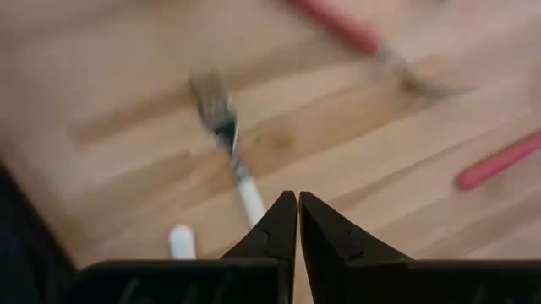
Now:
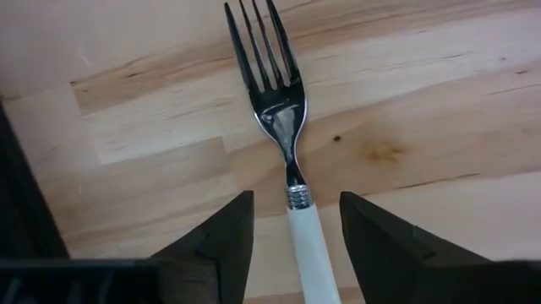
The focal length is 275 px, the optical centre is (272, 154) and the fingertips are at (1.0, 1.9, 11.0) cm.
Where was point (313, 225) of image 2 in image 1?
[253, 191]
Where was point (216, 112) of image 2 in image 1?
[182, 135]
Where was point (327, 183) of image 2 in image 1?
[256, 166]
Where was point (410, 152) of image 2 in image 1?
[296, 140]
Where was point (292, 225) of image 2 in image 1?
[241, 194]
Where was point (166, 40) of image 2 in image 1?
[142, 92]
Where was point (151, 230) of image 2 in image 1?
[144, 222]
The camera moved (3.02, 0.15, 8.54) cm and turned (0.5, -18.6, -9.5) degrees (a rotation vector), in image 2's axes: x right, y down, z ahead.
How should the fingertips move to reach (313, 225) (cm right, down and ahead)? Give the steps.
Match in image 1: (253, 191)
Lens distortion: small
Without the rotation = (253, 191) rotated by (-0.5, 18.6, 9.5) degrees = (337, 198)
Disparity in y = 198 − 225 = -27 px
Pixels from centre = 198 − 154 = 44 px
Depth = (focal length × move down − pixels from centre × move ahead) / disparity = (275 × 0.15 − 44 × 8.54) / (-27) = (41.25 − 375.76) / (-27) = -334.51 / (-27) = 12.4 cm
Right of the camera = (x − centre x) × depth / focal length = (313 − 272) × 12.4 / 275 = 1.8 cm
Down from the camera = (y − centre y) × depth / focal length = (225 − 154) × 12.4 / 275 = 3.2 cm
From the fingertips = (right, down, depth) − fingertips = (1.8, 3.2, 12.4) − (1.0, 1.9, 11.0) = (0.8, 1.3, 1.4) cm
Between the fingers? maybe
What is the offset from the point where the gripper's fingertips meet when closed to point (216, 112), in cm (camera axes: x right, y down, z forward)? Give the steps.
Match in image 1: (182, 135)
Lens distortion: small
Without the rotation = (182, 135) rotated by (-0.5, 18.6, 9.5) degrees = (278, 132)
Disparity in x = 278 − 216 = 62 px
Pixels from centre = 278 − 272 = 6 px
Depth = (focal length × move right − pixels from centre × move ahead) / disparity = (275 × 3.02 − 6 × 8.54) / 62 = (830.5 − 51.24) / 62 = 779.26 / 62 = 12.6 cm
Right of the camera = (x − centre x) × depth / focal length = (216 − 272) × 12.6 / 275 = -2.6 cm
Down from the camera = (y − centre y) × depth / focal length = (112 − 154) × 12.6 / 275 = -1.9 cm
From the fingertips = (right, down, depth) − fingertips = (-2.6, -1.9, 12.6) − (1.0, 1.9, 11.0) = (-3.6, -3.8, 1.6) cm
Between the fingers? no
